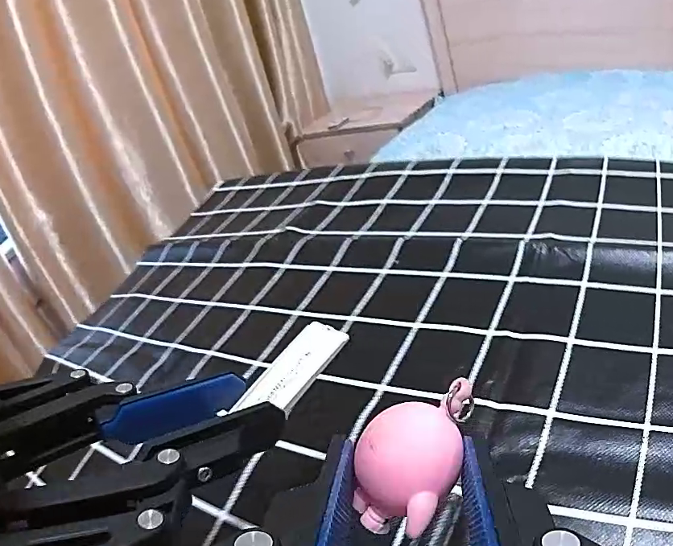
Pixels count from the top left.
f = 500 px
Q1. The curtains @ (55, 51) is how far from the camera?
(a) 199 cm (b) 328 cm (c) 120 cm
A1. (c) 120 cm

Q2. farther from camera: the point at (183, 153) or the pink pig toy @ (406, 465)?
(a) the point at (183, 153) (b) the pink pig toy @ (406, 465)
A2. (a) the point at (183, 153)

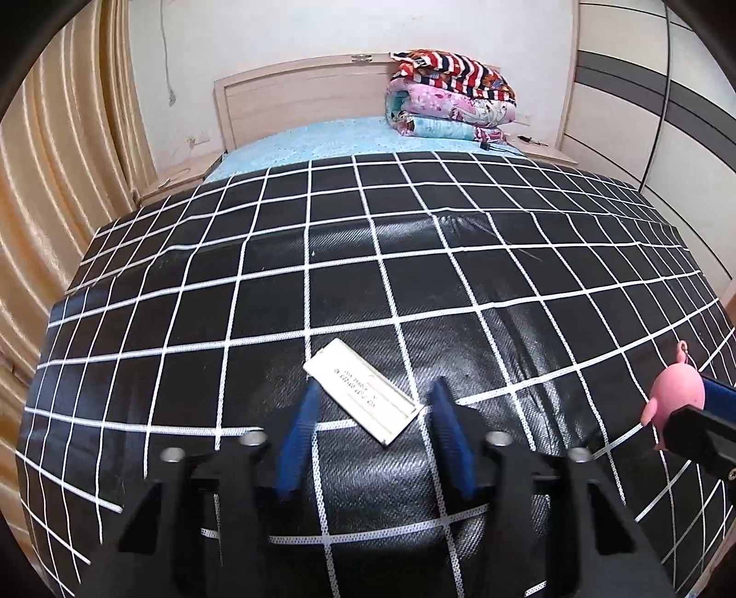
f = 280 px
Q3. The flat white plastic strip @ (363, 391) is how far from the camera?
(a) 12 cm (b) 6 cm (c) 51 cm (d) 25 cm
A3. (a) 12 cm

Q4. farther from camera: the point at (420, 475) or the point at (292, 323)?
(a) the point at (420, 475) (b) the point at (292, 323)
A4. (b) the point at (292, 323)

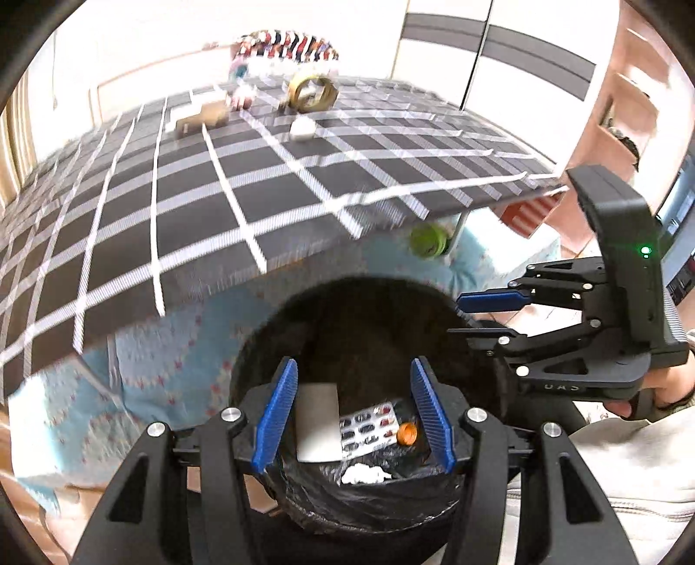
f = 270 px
Q5. The green lid @ (428, 240) is how far from the camera?
(a) 50 cm (b) 101 cm (c) 205 cm (d) 416 cm
A5. (a) 50 cm

Q6. farther from camera: the pill strip @ (369, 429) or the bin @ (347, 499)?
(a) the bin (b) the pill strip
A6. (b) the pill strip

